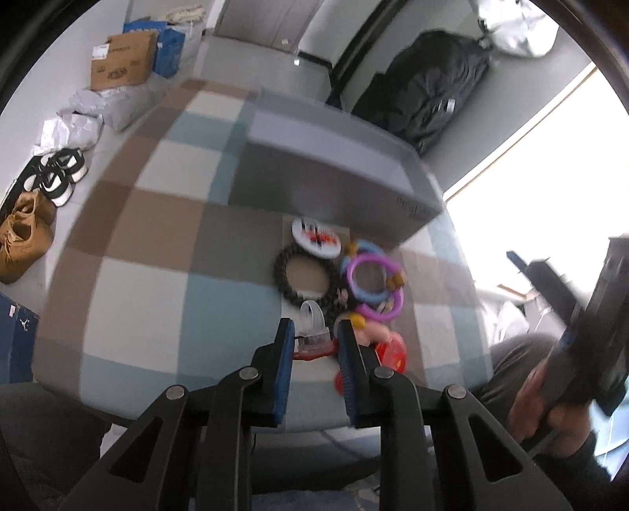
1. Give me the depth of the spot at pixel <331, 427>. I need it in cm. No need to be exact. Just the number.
13
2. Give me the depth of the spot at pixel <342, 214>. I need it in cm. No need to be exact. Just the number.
20
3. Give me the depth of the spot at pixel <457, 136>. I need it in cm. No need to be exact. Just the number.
44
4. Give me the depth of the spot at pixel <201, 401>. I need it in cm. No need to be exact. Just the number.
7
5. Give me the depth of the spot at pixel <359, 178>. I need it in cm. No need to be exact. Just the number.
17
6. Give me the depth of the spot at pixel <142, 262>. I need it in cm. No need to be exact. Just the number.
13
